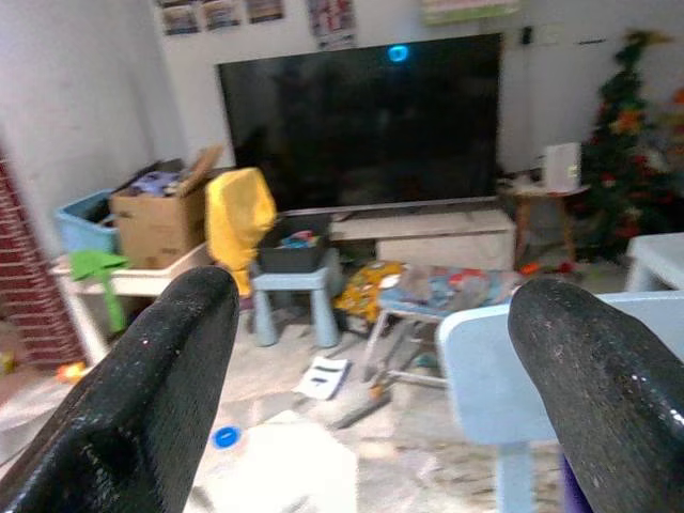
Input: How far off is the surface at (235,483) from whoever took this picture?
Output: about 107 cm
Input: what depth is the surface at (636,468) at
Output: about 6 cm
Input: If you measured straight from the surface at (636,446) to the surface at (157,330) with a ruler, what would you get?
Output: about 7 cm
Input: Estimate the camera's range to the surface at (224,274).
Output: about 10 cm
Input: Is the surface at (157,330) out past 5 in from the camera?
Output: no
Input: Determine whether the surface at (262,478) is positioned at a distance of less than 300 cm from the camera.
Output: yes
